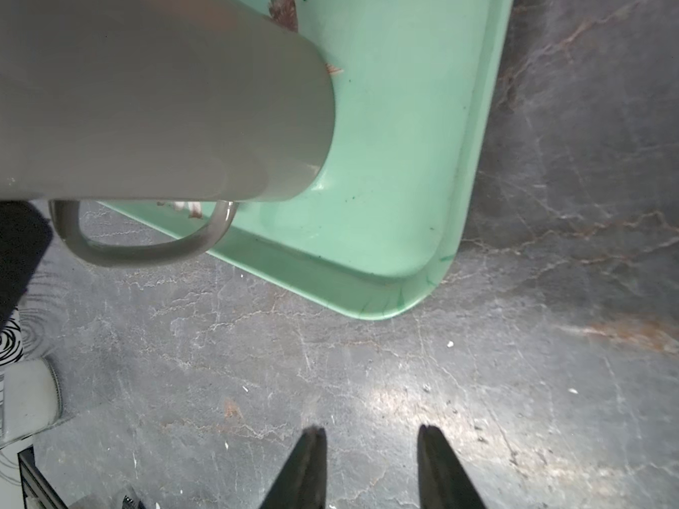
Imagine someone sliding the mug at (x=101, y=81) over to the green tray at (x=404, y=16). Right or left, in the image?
right
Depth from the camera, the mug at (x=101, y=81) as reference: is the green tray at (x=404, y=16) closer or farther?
farther
